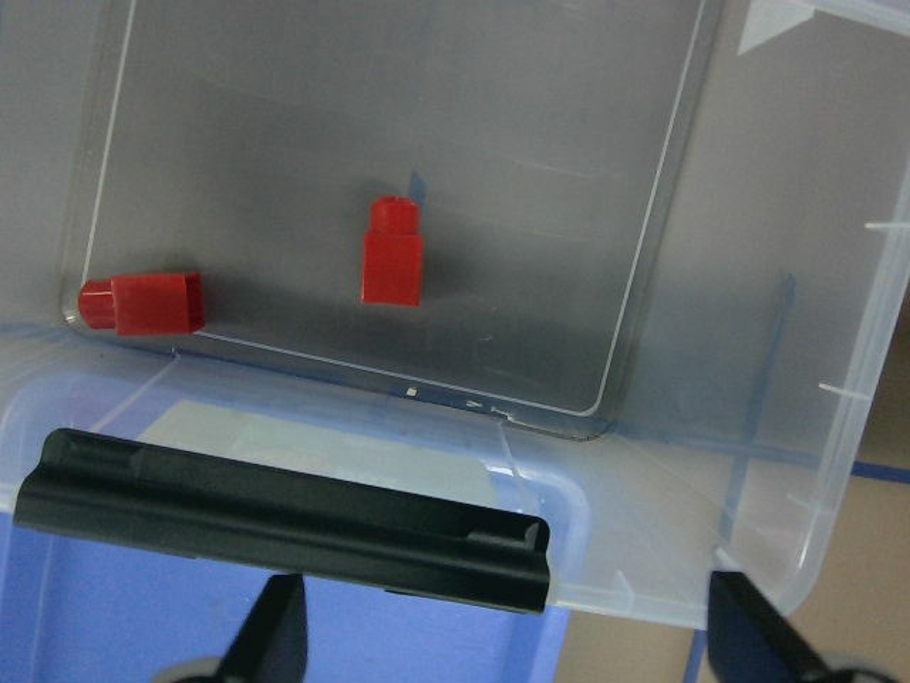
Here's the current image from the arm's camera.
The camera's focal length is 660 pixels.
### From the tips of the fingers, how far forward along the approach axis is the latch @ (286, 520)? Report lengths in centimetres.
6.3 centimetres.

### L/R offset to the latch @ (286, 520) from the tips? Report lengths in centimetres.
Left by 7.1 centimetres.

